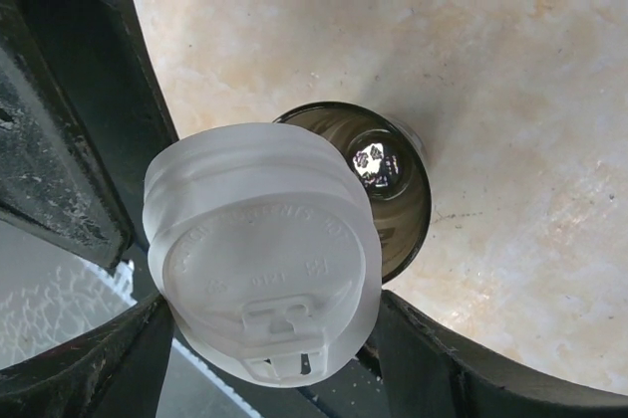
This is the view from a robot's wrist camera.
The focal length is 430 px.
Input: Judging by the image, how wide do you think the white sip lid is (cm)? Just the number.
Output: 6.4
Input: Tell me the distance from the viewpoint to the white sip lid. (Unit: cm) Just the number.
Output: 11.7
